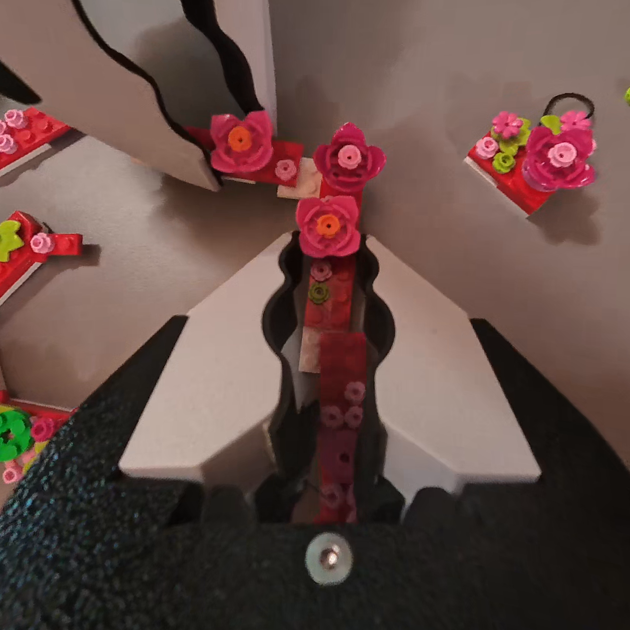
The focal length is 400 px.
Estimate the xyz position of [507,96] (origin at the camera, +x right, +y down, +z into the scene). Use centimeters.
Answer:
(7.9, -8.9, 15.3)

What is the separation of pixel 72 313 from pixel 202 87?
0.107 meters

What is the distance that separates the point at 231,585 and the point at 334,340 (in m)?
0.093

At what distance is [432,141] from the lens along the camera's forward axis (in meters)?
0.154

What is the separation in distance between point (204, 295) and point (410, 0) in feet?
0.502

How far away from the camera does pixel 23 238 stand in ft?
0.500

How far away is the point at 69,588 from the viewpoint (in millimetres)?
54

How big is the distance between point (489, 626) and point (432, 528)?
0.012 m

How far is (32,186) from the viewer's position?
0.167 metres

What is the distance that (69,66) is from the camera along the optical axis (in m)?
0.087

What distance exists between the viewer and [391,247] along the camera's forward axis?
0.152 m

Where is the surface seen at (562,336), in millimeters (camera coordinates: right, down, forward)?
(89, 7, 143)

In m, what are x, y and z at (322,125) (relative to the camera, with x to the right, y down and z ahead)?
(0.004, -0.078, 0.159)

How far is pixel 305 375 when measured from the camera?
0.150 meters

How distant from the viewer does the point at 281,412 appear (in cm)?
7.5

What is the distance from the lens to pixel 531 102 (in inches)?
5.99
